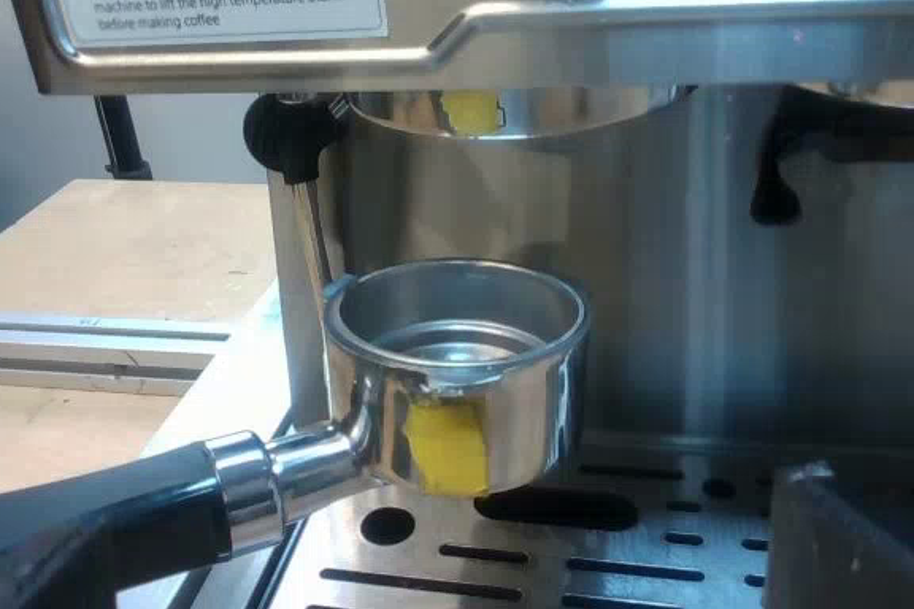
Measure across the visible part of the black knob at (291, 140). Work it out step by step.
Real span ~ 2.8 cm
Edges: (244, 135), (328, 145)
Apparent span = sqrt((328 - 244)**2 + (145 - 135)**2) = 85 px
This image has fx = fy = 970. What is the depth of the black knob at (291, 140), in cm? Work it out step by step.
Depth = focal length * real span / apparent span = 970 * 2.8 / 85 = 32.0 cm
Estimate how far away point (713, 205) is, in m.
0.311
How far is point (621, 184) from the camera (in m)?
0.315
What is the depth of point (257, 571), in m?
0.324
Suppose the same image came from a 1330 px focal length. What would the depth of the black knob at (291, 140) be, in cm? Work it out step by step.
Depth = focal length * real span / apparent span = 1330 * 2.8 / 85 = 43.8 cm
